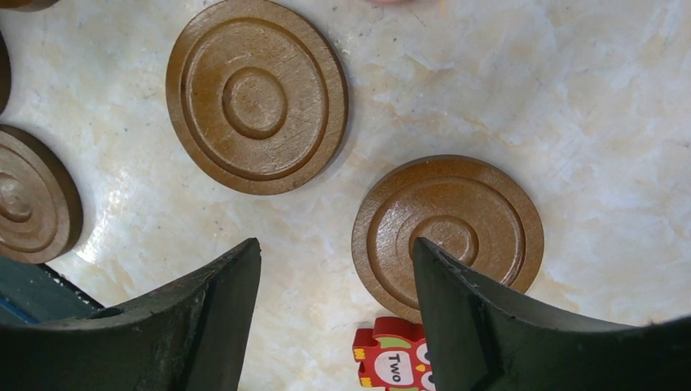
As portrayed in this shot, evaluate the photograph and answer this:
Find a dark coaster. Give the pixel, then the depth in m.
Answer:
(456, 212), 0.201 m

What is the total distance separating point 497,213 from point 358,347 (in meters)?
0.127

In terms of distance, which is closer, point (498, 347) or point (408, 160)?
point (498, 347)

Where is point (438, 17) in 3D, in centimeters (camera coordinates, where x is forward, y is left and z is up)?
(17.8, -4.7, 9.2)

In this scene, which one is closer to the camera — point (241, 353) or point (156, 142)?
point (241, 353)

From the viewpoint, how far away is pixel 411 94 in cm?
19.3

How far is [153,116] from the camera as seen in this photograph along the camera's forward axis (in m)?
0.228

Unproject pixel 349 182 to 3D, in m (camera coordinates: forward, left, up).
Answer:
(0.217, -0.002, 0.010)

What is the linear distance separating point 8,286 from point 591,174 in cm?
45.3

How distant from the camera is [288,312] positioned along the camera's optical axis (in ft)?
0.854

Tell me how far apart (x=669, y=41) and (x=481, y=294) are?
6.70 inches

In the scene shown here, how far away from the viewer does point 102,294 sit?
0.293 m

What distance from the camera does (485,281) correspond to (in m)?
0.098

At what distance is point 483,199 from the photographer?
19.5 centimetres

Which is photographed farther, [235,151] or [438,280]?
[235,151]

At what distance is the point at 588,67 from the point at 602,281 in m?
0.124

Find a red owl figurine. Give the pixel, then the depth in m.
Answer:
(391,362), 0.236 m

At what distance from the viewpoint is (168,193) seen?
0.246m

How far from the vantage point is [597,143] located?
0.183 meters
